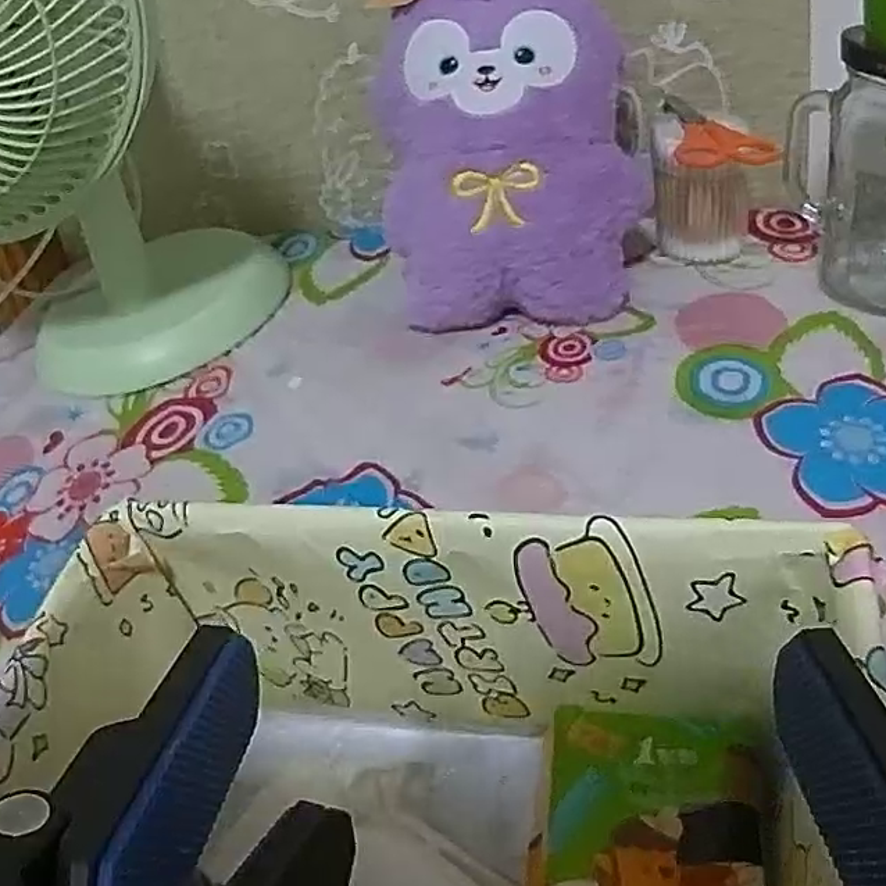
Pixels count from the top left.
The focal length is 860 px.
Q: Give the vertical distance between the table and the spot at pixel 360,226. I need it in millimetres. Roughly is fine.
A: 0 millimeters.
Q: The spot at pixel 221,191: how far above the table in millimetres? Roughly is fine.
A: 38 millimeters.
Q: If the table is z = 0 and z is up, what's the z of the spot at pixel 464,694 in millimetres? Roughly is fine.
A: 40 millimeters.
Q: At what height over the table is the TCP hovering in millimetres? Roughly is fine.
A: 130 millimeters.
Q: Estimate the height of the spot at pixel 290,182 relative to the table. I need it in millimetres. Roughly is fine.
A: 37 millimeters.
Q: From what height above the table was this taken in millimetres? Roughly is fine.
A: 238 millimeters.
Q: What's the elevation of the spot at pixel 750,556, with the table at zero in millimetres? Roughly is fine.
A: 93 millimeters.
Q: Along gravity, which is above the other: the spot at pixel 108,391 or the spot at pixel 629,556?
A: The spot at pixel 629,556.
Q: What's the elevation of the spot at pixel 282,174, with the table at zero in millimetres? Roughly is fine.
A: 45 millimeters.
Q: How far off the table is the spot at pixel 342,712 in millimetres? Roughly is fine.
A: 23 millimeters.
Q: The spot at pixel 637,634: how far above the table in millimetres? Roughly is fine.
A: 69 millimeters.
